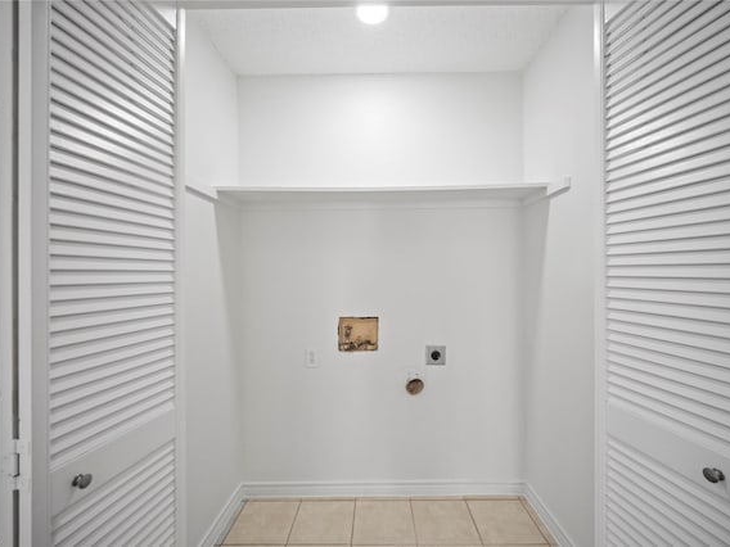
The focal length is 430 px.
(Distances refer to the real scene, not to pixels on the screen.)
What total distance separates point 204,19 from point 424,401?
250cm

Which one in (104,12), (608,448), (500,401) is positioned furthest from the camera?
(500,401)

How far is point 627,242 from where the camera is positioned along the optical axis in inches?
52.8

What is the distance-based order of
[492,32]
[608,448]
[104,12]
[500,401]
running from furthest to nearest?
[500,401], [492,32], [608,448], [104,12]

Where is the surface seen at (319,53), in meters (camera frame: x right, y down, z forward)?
(-0.27, -1.29, 2.54)

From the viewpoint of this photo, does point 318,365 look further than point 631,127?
Yes

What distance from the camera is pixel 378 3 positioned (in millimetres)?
1440

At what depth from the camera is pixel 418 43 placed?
2.43m

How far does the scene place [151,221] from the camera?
139cm

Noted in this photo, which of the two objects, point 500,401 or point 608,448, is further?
point 500,401

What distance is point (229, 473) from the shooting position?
2566mm

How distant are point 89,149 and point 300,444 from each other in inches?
87.7

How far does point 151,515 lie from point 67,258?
85 centimetres

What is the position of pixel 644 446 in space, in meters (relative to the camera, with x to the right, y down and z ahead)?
(0.83, 0.51, 1.27)

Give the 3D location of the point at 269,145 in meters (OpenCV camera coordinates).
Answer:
(-0.62, -0.84, 2.85)

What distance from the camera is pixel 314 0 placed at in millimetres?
1483

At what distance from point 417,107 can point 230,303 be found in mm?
1715

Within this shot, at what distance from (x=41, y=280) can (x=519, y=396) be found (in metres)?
2.60

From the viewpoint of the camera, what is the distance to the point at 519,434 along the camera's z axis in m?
2.77

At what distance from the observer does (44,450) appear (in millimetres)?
985

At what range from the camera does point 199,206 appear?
7.24 ft

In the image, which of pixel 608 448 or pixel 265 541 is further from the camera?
pixel 265 541

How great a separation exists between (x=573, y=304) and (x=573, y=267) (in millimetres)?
179
